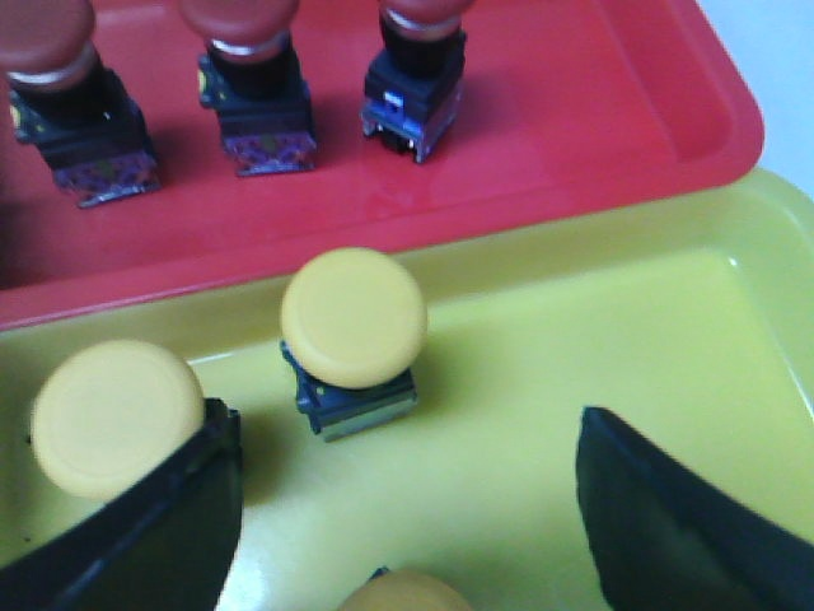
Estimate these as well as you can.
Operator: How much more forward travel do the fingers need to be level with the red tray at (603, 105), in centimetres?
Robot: 21.5 centimetres
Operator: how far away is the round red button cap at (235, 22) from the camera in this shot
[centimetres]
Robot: 19.9 centimetres
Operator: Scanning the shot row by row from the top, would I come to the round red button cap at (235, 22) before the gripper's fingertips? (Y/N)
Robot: Y
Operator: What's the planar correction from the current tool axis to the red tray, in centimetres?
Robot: right 9.1 centimetres, up 4.8 centimetres
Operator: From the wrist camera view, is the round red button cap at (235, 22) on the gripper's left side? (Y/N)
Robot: Y
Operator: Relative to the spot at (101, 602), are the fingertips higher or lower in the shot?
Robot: higher
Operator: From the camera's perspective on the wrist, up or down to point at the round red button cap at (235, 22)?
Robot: up
